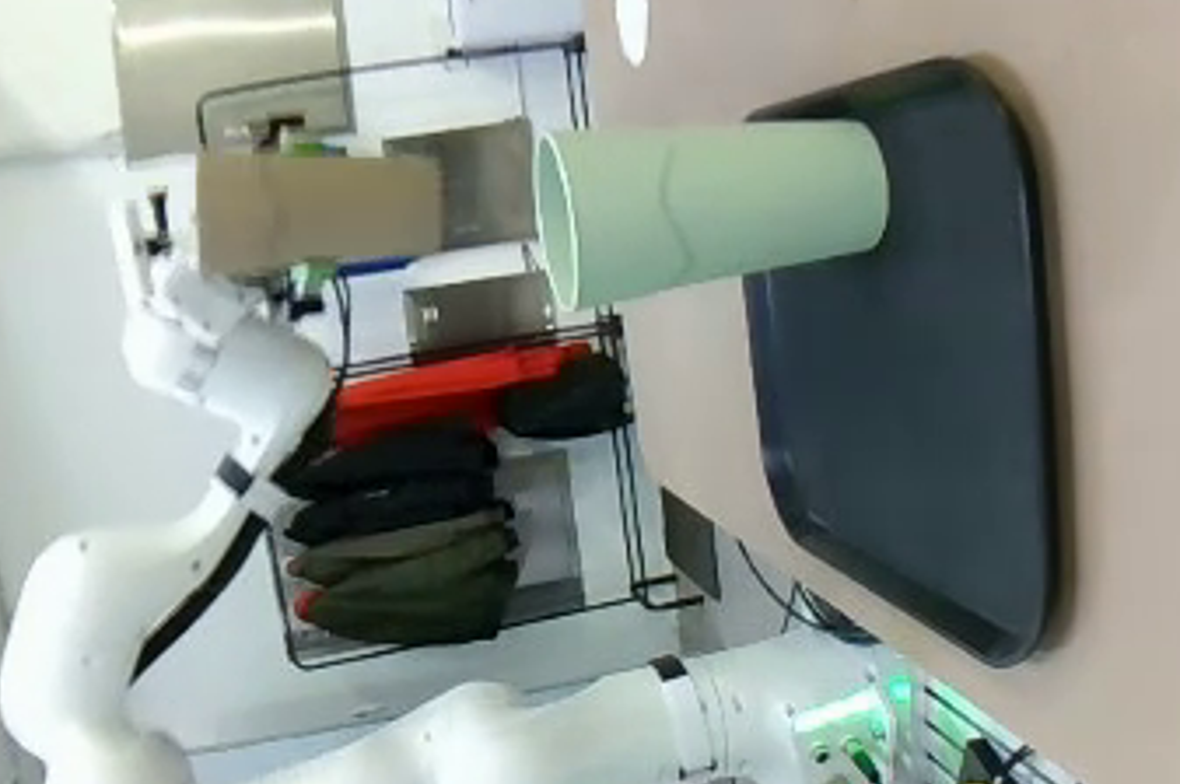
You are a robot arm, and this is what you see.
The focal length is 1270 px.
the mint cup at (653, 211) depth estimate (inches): 21.4
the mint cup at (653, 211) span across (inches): 2.8
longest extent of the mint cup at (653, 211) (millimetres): 170
